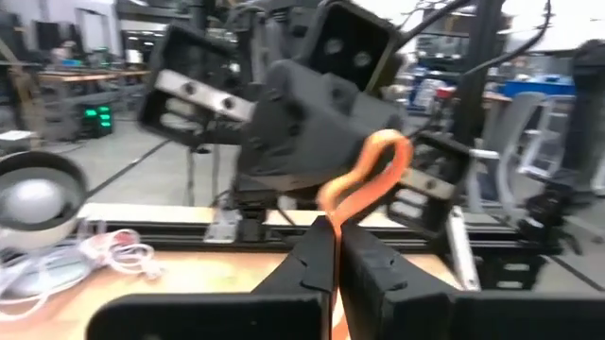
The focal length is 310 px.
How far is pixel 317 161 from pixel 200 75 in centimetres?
8.6

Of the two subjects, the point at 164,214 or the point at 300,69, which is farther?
the point at 164,214

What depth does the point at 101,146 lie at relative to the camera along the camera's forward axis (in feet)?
12.808

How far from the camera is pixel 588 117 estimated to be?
0.543 meters

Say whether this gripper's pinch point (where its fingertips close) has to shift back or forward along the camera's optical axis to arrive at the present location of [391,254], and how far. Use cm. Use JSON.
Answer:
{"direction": "back", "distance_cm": 3.6}

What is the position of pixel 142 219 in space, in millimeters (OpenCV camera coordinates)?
(-336, 96, 628)

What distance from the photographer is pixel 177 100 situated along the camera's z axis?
155 mm

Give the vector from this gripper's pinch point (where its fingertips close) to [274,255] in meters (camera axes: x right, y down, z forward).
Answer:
(-0.065, 0.130, 0.443)

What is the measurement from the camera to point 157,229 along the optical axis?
1.879 ft

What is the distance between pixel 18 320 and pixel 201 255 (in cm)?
23.8

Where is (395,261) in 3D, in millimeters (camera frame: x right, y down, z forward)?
(21, 20, 70)

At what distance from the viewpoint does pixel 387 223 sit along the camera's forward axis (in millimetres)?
685

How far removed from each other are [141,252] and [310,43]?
47.7 centimetres

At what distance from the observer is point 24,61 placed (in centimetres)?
350.6

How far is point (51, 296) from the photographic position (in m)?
0.419

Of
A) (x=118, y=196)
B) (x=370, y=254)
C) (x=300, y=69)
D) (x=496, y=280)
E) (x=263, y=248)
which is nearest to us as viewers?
(x=370, y=254)

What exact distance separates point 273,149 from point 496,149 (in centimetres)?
199.3

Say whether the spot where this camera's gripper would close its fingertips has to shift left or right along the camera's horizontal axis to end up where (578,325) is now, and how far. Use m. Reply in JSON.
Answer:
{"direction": "right", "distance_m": 0.021}

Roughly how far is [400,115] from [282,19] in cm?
14.0

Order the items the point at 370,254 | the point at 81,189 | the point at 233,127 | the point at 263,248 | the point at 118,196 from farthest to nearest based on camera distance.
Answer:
the point at 118,196
the point at 263,248
the point at 81,189
the point at 233,127
the point at 370,254

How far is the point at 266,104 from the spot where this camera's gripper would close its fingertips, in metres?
0.067

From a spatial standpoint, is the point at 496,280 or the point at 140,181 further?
the point at 140,181

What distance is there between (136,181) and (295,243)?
279.9 cm

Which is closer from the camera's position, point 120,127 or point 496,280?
point 496,280

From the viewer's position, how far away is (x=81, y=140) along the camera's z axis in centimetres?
405.0

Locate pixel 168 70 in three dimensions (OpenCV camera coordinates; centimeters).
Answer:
(-6.6, -5.0, 14.8)

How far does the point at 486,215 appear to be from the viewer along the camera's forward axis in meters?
1.733
